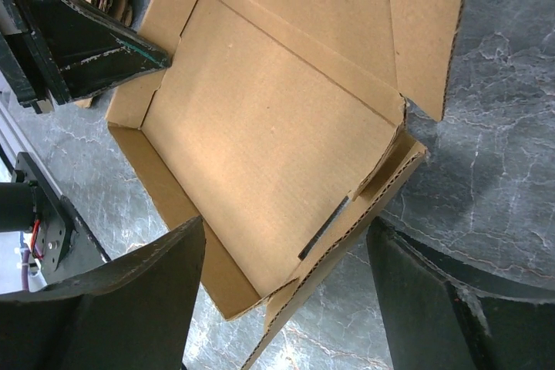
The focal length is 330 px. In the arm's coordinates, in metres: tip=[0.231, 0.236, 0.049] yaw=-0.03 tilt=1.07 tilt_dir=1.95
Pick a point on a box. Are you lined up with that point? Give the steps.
Box: pixel (269, 146)
Going straight down, the gripper lands at: (330, 219)
Gap right in the image ≈ -0.042 m
Gap up in the image ≈ 0.045 m
Image right, in the arm's axes = (cos(yaw), sin(yaw)) = (cos(-0.03), sin(-0.03)) = (1.000, -0.030)
Image up, in the arm's axes = (-sin(yaw), cos(yaw)) = (0.030, 1.000)
Move = gap right × image right + gap up × image up = -0.042 × (1.000, -0.030) + 0.045 × (0.030, 1.000) = (-0.041, 0.046) m
Target = tip + move = (0.231, 0.236) + (-0.041, 0.046) = (0.190, 0.282) m
Length of the move = √((-0.041)² + 0.046²) = 0.062 m
Lined up (within 0.02 m)? 0.062 ≥ 0.02, so no
